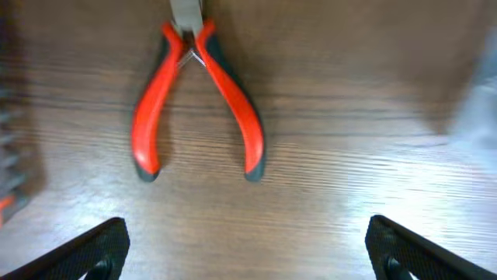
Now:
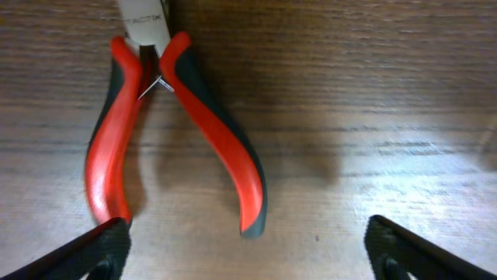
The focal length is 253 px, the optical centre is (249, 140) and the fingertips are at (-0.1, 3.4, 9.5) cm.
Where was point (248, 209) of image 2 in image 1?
[251, 157]
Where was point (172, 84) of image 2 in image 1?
[204, 58]
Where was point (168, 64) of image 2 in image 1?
[202, 44]
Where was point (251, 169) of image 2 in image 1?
[256, 126]
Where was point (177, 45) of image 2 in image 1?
[208, 30]
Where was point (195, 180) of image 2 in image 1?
[213, 135]
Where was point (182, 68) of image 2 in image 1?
[212, 46]
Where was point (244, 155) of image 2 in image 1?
[252, 115]
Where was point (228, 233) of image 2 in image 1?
[236, 183]
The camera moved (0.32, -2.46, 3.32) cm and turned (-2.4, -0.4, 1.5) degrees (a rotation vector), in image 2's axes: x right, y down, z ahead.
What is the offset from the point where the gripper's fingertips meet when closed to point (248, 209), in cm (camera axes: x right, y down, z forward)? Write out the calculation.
Match in image 1: (251, 157)
Lens distortion: small
With the camera's turn undone = (251, 157) rotated by (2.4, 0.4, -1.5) degrees = (253, 146)
Shift in y = 146 - 209 = -63 px
Pixels from centre = 146 - 140 = 6 px
Depth = (focal length * move down - pixels from centre * move ahead) / shift = (253 * (-2.46) - 6 * 3.32) / (-63) = (-622.38 - 19.92) / (-63) = -642.3 / (-63) = 10.2 cm
Right of the camera = (x - centre x) * depth / focal length = (248 - 249) * 10.2 / 253 = 0.0 cm
Down from the camera = (y - centre y) * depth / focal length = (209 - 140) * 10.2 / 253 = 2.8 cm
Offset = (right, down, depth) - fingertips = (0.0, 2.8, 10.2) - (-0.1, 3.4, 9.5) = (0.1, -0.6, 0.7) cm
Between the fingers? maybe
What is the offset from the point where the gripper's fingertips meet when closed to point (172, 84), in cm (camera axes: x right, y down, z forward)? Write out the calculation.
Match in image 1: (204, 58)
Lens distortion: small
With the camera's turn undone = (204, 58) rotated by (2.4, 0.4, -1.5) degrees = (203, 47)
Shift in y = 47 - 84 = -37 px
Pixels from centre = 47 - 140 = -93 px
Depth = (focal length * move down - pixels from centre * move ahead) / shift = (253 * (-2.46) - (-93) * 3.32) / (-37) = (-622.38 - (-308.76)) / (-37) = -313.62 / (-37) = 8.5 cm
Right of the camera = (x - centre x) * depth / focal length = (172 - 249) * 8.5 / 253 = -2.6 cm
Down from the camera = (y - centre y) * depth / focal length = (84 - 140) * 8.5 / 253 = -1.9 cm
Offset = (right, down, depth) - fingertips = (-2.6, -1.9, 8.5) - (-0.1, 3.4, 9.5) = (-2.5, -5.3, -1.0) cm
Between the fingers? no
